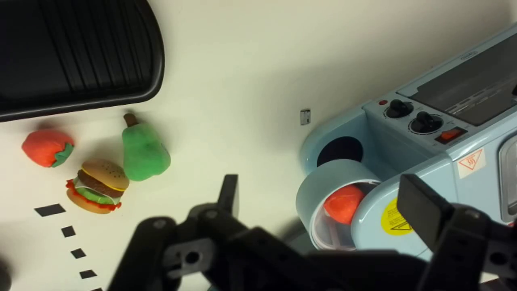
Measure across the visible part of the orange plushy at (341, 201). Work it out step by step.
True size ~ 3.5 cm
Edge pixels: (329, 195), (356, 208)
Apparent size = sqrt((356 - 329)**2 + (208 - 195)**2) = 30 px
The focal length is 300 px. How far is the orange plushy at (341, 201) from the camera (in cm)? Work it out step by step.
Depth = focal length * true size / apparent size = 300 * 3.5 / 30 = 35.0 cm
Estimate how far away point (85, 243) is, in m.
0.512
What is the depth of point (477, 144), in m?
0.338
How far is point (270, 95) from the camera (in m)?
0.470
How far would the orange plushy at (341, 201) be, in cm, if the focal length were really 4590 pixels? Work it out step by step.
Depth = focal length * true size / apparent size = 4590 * 3.5 / 30 = 535.5 cm
